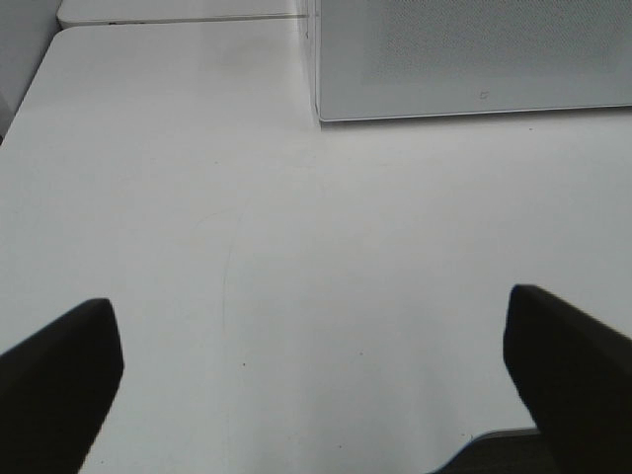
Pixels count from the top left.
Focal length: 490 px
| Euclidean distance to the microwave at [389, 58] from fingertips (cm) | 41.6 |
